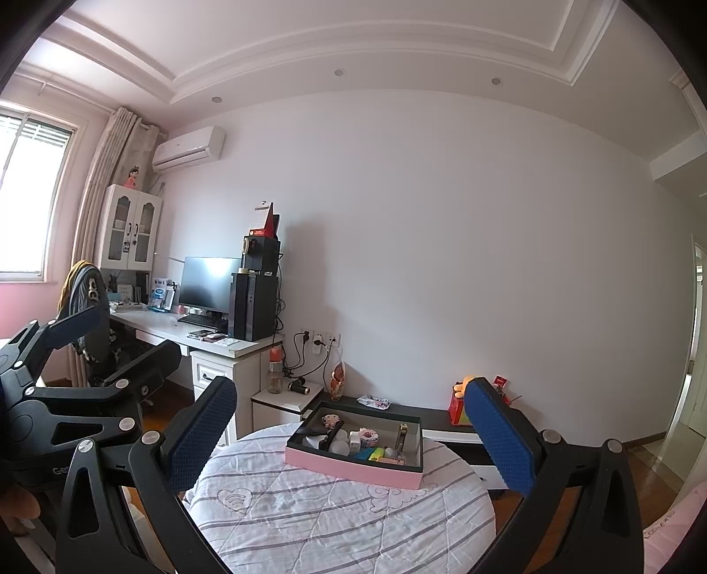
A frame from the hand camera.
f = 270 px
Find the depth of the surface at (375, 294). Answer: The estimated depth of the surface at (375, 294) from the camera is 161.2 cm.
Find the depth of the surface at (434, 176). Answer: The estimated depth of the surface at (434, 176) from the camera is 152.5 cm.
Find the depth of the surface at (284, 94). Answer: The estimated depth of the surface at (284, 94) from the camera is 169.2 cm.
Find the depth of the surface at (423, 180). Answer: The estimated depth of the surface at (423, 180) from the camera is 154.0 cm.
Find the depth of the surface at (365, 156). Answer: The estimated depth of the surface at (365, 156) from the camera is 161.5 cm.
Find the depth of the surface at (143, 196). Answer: The estimated depth of the surface at (143, 196) from the camera is 178.7 cm.
